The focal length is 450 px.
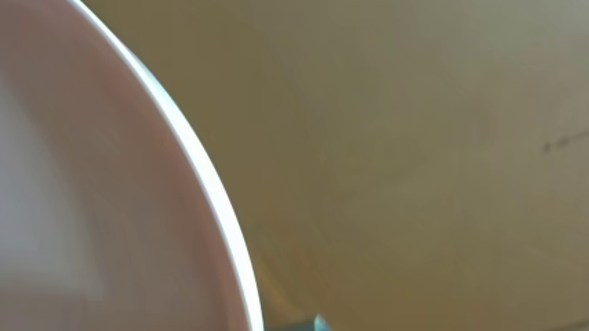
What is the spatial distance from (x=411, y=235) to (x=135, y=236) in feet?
2.654

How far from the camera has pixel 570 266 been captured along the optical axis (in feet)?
3.056

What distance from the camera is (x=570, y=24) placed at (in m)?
0.626

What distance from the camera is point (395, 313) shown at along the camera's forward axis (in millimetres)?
1009

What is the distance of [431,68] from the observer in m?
0.656

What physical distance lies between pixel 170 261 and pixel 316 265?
82.7 cm

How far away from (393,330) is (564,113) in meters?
0.604

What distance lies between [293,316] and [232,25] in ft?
1.752

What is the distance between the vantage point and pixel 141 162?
97mm

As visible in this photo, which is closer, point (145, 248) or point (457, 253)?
point (145, 248)

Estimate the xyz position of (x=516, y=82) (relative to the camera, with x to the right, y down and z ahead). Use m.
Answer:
(0.318, -0.119, 0.675)

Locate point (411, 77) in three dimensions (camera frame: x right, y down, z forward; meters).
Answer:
(0.166, -0.124, 0.665)

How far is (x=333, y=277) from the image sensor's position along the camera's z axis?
3.048ft

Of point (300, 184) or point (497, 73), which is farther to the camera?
point (300, 184)

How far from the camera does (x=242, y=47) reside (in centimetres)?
62.4

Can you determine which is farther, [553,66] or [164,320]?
[553,66]

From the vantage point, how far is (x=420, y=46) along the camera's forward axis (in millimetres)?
637

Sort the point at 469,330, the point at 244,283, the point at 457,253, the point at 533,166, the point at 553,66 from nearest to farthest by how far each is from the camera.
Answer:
1. the point at 244,283
2. the point at 553,66
3. the point at 533,166
4. the point at 457,253
5. the point at 469,330

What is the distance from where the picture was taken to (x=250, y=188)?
77.5cm

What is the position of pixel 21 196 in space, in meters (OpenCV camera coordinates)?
(-0.070, 0.008, 0.109)

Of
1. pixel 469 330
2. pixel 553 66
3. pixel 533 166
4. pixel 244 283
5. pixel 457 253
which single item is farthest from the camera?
pixel 469 330

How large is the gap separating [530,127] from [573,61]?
0.364 feet

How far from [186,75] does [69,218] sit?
564mm
